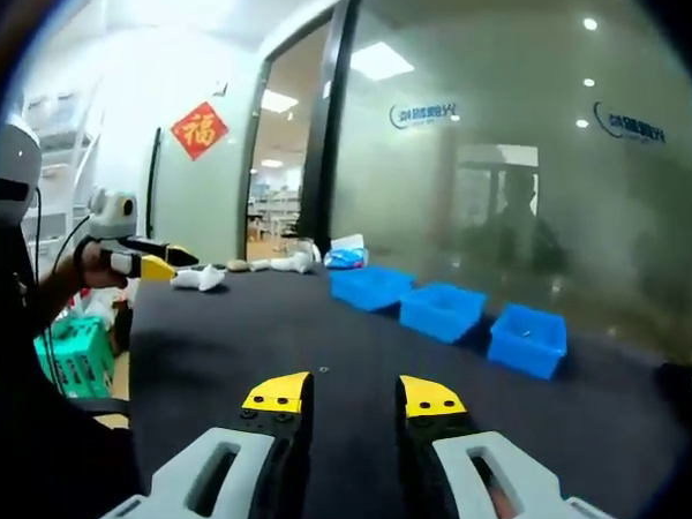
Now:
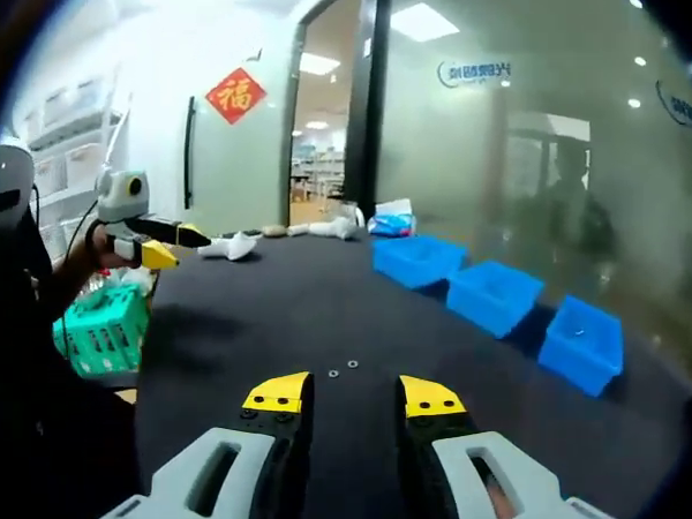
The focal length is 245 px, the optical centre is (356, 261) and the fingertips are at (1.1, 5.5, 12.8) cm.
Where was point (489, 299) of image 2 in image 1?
[438, 312]
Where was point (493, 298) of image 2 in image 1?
[441, 311]
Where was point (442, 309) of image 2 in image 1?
[396, 325]
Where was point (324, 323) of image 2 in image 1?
[295, 342]
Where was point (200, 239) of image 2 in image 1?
[189, 259]
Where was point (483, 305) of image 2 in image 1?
[434, 317]
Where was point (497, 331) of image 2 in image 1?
[448, 338]
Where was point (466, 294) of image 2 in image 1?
[417, 310]
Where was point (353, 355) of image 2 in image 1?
[324, 365]
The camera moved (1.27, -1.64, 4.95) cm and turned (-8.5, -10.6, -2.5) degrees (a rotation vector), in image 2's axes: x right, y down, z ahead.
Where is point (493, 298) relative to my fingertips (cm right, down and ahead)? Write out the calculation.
In image 1: (441, 311)
Lens distortion: noticeable, but triangulation still works here
With the camera's turn undone = (441, 311) rotated by (8.5, 10.6, 2.5) degrees = (492, 281)
Parallax in y = 281 − 298 = -17 px
Pixels from centre = 281 − 261 = 20 px
Depth = (focal length × move down − pixels from centre × move ahead) / parallax = (245 × (-1.64) − 20 × 4.95) / (-17) = (-401.8 − 99) / (-17) = -500.8 / (-17) = 29.5 cm
Right of the camera ≈ 18.7 cm
Down from the camera ≈ 5.0 cm
From the fingertips = (right, down, depth) − fingertips = (18.7, 5.0, 29.5) − (1.1, 5.5, 12.8) = (17.6, -0.5, 16.7) cm
Would closing now pinch that exact spot? no
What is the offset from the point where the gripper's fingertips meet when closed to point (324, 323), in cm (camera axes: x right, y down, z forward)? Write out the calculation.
In image 1: (295, 342)
Lens distortion: too large to triangulate
Depth ≈ 30.1 cm
Right of the camera ≈ -4.0 cm
Down from the camera ≈ 7.8 cm
From the fingertips = (right, down, depth) − fingertips = (-4.0, 7.8, 30.1) − (1.1, 5.5, 12.8) = (-5.1, 2.3, 17.3) cm
Would closing now pinch that exact spot? no
